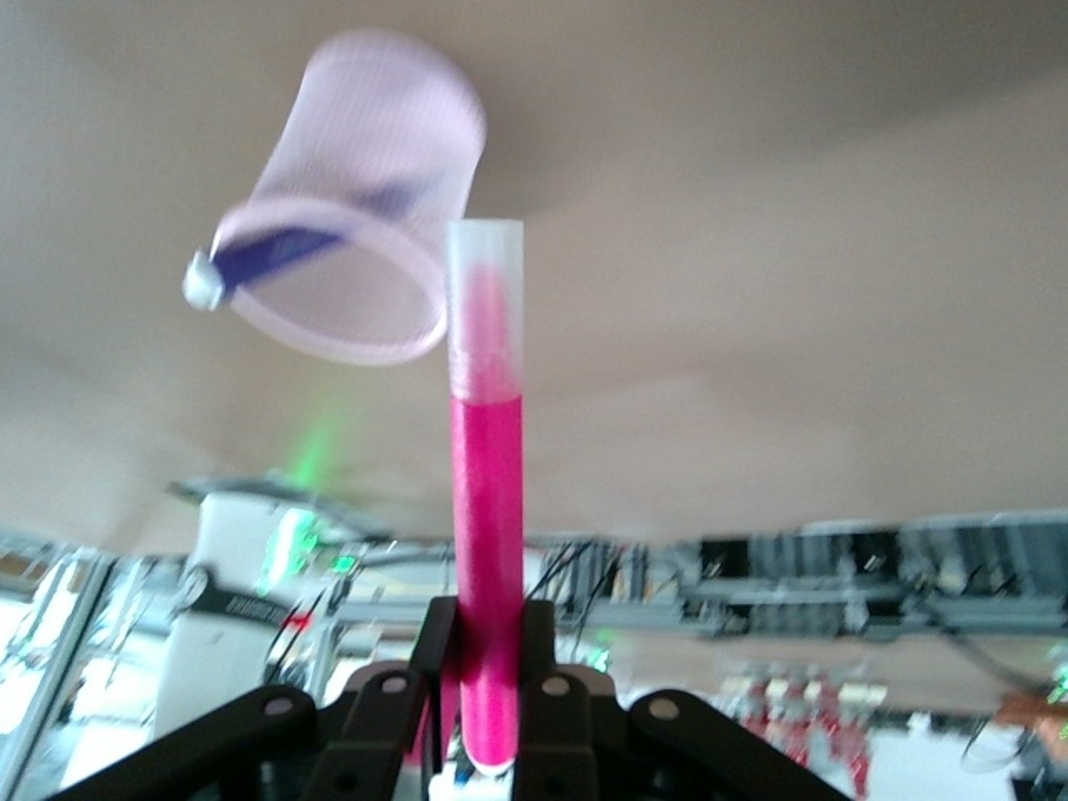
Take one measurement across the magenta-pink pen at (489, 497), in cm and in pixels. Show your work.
Physical size ≈ 1.4 cm
Edges: (454, 497), (521, 497)
Size in the image = 521 − 454 = 67 px
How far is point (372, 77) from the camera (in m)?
0.24
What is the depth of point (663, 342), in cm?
40.6
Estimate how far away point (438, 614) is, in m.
0.15
